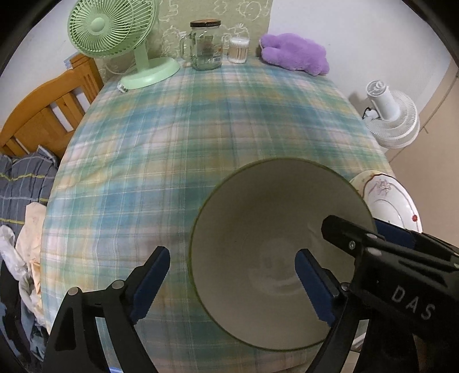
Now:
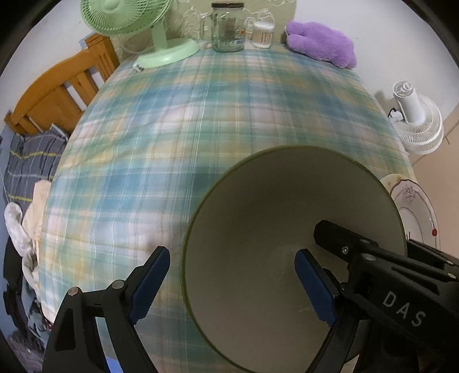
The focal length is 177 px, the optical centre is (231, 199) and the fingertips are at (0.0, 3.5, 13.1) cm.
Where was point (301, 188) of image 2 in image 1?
[279, 193]
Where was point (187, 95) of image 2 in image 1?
[172, 115]
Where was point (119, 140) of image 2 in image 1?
[111, 161]
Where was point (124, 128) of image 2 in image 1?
[115, 150]
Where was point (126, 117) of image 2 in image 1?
[116, 139]
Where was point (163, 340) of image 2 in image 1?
[170, 344]
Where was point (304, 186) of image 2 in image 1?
[281, 192]
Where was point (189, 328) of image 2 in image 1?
[195, 329]
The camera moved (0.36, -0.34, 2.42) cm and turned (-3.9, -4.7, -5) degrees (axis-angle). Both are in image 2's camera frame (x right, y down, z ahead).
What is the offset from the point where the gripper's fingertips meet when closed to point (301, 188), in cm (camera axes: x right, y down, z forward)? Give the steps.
Match in image 1: (279, 193)
Lens distortion: small
Corrected for the turn = (279, 193) rotated by (3.9, 4.7, 5) degrees = (296, 186)
Shift in x = 296 - 301 = -5 px, too small to triangulate
Depth by eye: about 11.4 cm
Right of the camera: about 4.8 cm
Down from the camera: about -0.8 cm
Offset = (right, down, depth) - fingertips = (4.8, -0.8, 11.4) - (0.0, 3.5, 13.1) = (4.8, -4.3, -1.7) cm
Between the fingers? no
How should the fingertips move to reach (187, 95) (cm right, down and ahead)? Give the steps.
Match in image 1: (172, 115)
Lens distortion: too large to triangulate
Depth by eye: about 25.1 cm
Right of the camera: about -7.3 cm
Down from the camera: about -17.4 cm
Offset = (right, down, depth) - fingertips = (-7.3, -17.4, 25.1) - (0.0, 3.5, 13.1) = (-7.3, -20.9, 12.0) cm
Between the fingers? no
